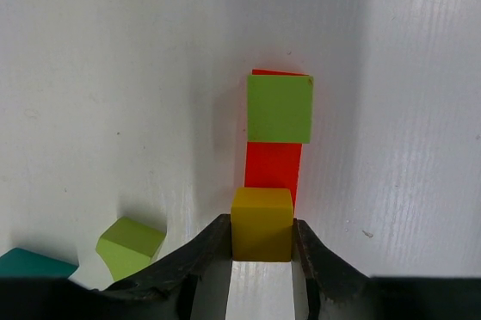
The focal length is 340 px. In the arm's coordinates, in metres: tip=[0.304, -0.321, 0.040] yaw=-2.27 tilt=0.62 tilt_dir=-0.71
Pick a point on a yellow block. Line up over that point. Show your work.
Yellow block: pixel (262, 219)
Where the gripper would land: (261, 225)
Offset right in the picture ~ 0.000 m
Offset up in the picture ~ 0.008 m
Picture right, in the arm's axes = (cos(yaw), sin(yaw)) = (cos(-2.27), sin(-2.27)) = (-0.644, -0.765)
Picture up, in the arm's axes = (-sin(yaw), cos(yaw)) = (0.765, -0.644)
Move = offset right * picture right + offset up * picture up = 0.000 * (-0.644, -0.765) + 0.008 * (0.765, -0.644) = (0.006, -0.005) m
Target = tip + move = (0.304, -0.321) + (0.006, -0.005) = (0.310, -0.326) m
Distance to move = sqrt(0.006**2 + (-0.005)**2) = 0.008 m
Lined up to begin with (within 0.02 m)? 0.008 < 0.02, so yes
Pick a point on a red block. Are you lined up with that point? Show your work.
Red block: pixel (274, 166)
Where the gripper would land: (261, 225)
Offset right in the picture ~ 0.005 m
Offset up in the picture ~ 0.024 m
Picture right, in the arm's axes = (cos(yaw), sin(yaw)) = (cos(-2.27), sin(-2.27)) = (-0.644, -0.765)
Picture up, in the arm's axes = (-sin(yaw), cos(yaw)) = (0.765, -0.644)
Move = offset right * picture right + offset up * picture up = 0.005 * (-0.644, -0.765) + 0.024 * (0.765, -0.644) = (0.015, -0.019) m
Target = tip + move = (0.304, -0.321) + (0.015, -0.019) = (0.319, -0.340) m
Distance to move = sqrt(0.015**2 + (-0.019)**2) = 0.024 m
Lined up (within 0.02 m)? 0.024 >= 0.02, so no
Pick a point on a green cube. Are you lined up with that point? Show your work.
Green cube: pixel (280, 107)
Where the gripper would land: (261, 225)
Offset right in the picture ~ 0.007 m
Offset up in the picture ~ 0.051 m
Picture right, in the arm's axes = (cos(yaw), sin(yaw)) = (cos(-2.27), sin(-2.27)) = (-0.644, -0.765)
Picture up, in the arm's axes = (-sin(yaw), cos(yaw)) = (0.765, -0.644)
Move = offset right * picture right + offset up * picture up = 0.007 * (-0.644, -0.765) + 0.051 * (0.765, -0.644) = (0.035, -0.038) m
Target = tip + move = (0.304, -0.321) + (0.035, -0.038) = (0.339, -0.359) m
Distance to move = sqrt(0.035**2 + (-0.038)**2) = 0.052 m
Lined up (within 0.02 m)? 0.052 >= 0.02, so no
